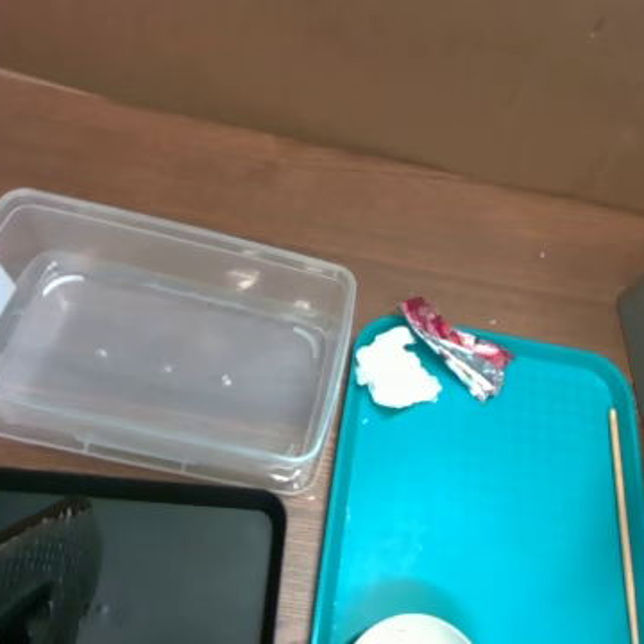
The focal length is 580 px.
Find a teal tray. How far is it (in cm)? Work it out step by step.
Pixel: (473, 539)
Edges: (333, 487), (643, 487)
Size in the image = 643 − 333 = 310 px
Real size ≈ 30.8 cm
Depth = focal length × real size ÷ size in the image = 580 × 30.8 ÷ 310 = 57.6 cm
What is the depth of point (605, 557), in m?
0.543
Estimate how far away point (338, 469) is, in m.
0.526
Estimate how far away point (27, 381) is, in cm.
51.6
